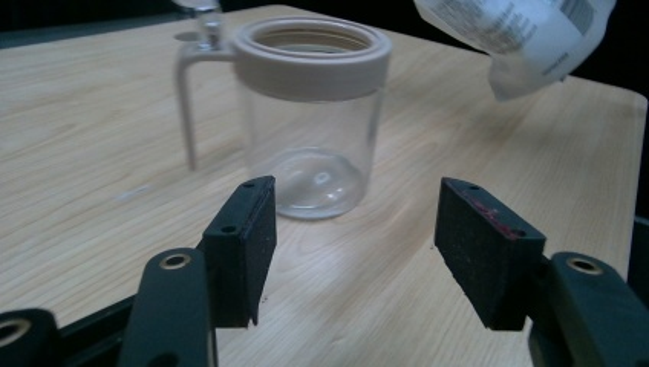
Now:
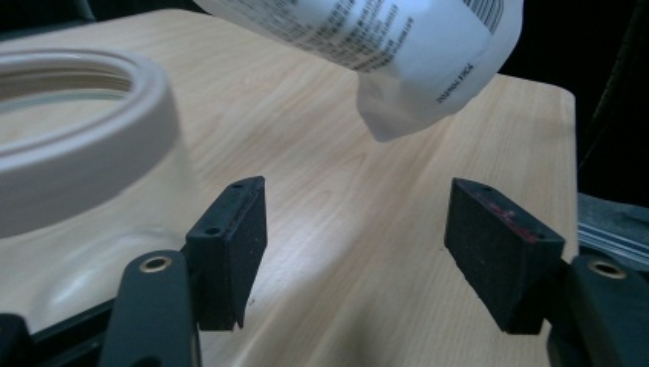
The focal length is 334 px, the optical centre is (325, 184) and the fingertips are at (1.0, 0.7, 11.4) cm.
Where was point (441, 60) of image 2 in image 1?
[549, 50]
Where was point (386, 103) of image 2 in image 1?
[510, 74]
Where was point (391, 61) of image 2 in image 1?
[520, 49]
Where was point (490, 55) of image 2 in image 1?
[580, 49]
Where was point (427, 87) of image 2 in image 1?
[538, 66]
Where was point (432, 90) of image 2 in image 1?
[540, 68]
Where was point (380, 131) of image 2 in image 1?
[500, 94]
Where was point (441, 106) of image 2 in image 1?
[544, 78]
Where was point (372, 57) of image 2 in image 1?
[511, 45]
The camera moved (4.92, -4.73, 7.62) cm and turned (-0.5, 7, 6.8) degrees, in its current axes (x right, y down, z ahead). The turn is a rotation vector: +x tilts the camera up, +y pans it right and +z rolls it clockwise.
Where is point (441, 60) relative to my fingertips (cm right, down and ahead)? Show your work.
Same point in image 1: (549, 50)
Lens distortion: small, but there's too little parallax to triangulate reliably
Estimated depth ≈ 12.9 cm
Right of the camera = (x - centre x) × depth / focal length = (441 - 325) × 12.9 / 334 = 4.5 cm
Down from the camera = (y - centre y) × depth / focal length = (60 - 184) × 12.9 / 334 = -4.8 cm
From the fingertips = (right, down, depth) - fingertips = (4.5, -4.8, 12.9) - (1.0, 0.7, 11.4) = (3.5, -5.5, 1.5) cm
If I closed now, would that point be between the fingertips? no
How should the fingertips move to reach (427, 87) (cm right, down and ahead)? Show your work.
Same point in image 1: (538, 66)
Lens distortion: too large to triangulate
Estimated depth ≈ 13.5 cm
Right of the camera = (x - centre x) × depth / focal length = (427 - 325) × 13.5 / 334 = 4.1 cm
Down from the camera = (y - centre y) × depth / focal length = (87 - 184) × 13.5 / 334 = -3.9 cm
From the fingertips = (right, down, depth) - fingertips = (4.1, -3.9, 13.5) - (1.0, 0.7, 11.4) = (3.1, -4.6, 2.1) cm
If I closed now, would that point be between the fingertips? no
